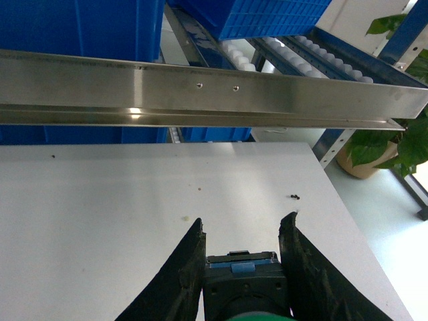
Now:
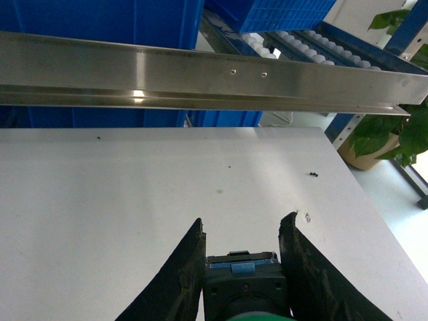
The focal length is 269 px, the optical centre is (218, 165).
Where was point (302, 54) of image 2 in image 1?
[288, 63]
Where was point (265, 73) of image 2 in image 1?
[237, 87]
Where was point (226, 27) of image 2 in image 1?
[201, 33]
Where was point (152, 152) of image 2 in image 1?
[112, 173]
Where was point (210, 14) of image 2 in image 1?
[186, 19]
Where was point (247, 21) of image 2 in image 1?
[226, 27]
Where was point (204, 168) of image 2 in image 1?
[170, 191]
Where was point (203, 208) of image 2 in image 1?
[165, 238]
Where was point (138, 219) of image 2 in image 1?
[85, 253]
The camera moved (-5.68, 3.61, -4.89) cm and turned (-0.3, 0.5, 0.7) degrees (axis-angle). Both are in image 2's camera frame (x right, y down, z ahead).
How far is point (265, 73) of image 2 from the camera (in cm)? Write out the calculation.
In image 1: (237, 87)
Lens distortion: small
With the camera's turn undone = (237, 87) rotated by (0.3, -0.5, -0.7) degrees = (234, 85)
Disparity in x = 234 - 265 = -31 px
Pixels from centre = 234 - 218 = 16 px
Depth = (focal length * move right - pixels from centre * move ahead) / disparity = (269 * (-5.68) - 16 * (-4.89)) / (-31) = (-1527.92 - (-78.24)) / (-31) = -1449.68 / (-31) = 46.8 cm
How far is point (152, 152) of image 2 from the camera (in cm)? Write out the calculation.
In image 1: (112, 173)
Lens distortion: small
With the camera's turn undone = (112, 173) rotated by (0.3, -0.5, -0.7) degrees = (109, 173)
Disparity in x = 109 - 152 = -43 px
Pixels from centre = 109 - 218 = -109 px
Depth = (focal length * move right - pixels from centre * move ahead) / disparity = (269 * (-5.68) - (-109) * (-4.89)) / (-43) = (-1527.92 - 533.01) / (-43) = -2060.93 / (-43) = 47.9 cm
